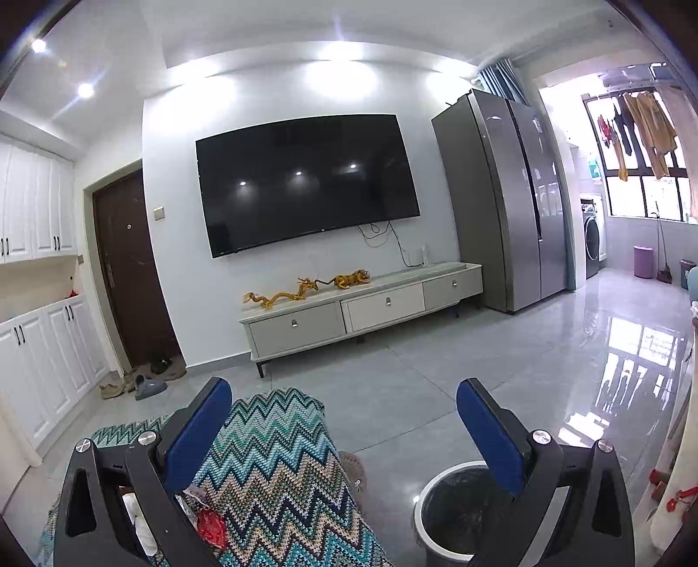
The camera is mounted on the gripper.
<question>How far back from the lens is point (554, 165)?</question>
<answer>It's 5.3 ft away.</answer>
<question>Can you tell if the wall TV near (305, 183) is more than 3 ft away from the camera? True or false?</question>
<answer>True.</answer>
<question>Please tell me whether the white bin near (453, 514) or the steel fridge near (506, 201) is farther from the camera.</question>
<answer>My answer is the steel fridge.</answer>
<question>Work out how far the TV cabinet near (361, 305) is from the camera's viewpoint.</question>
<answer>Maybe 5.7 ft.</answer>
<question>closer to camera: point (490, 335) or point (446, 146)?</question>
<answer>Point (490, 335) is nearer.</answer>
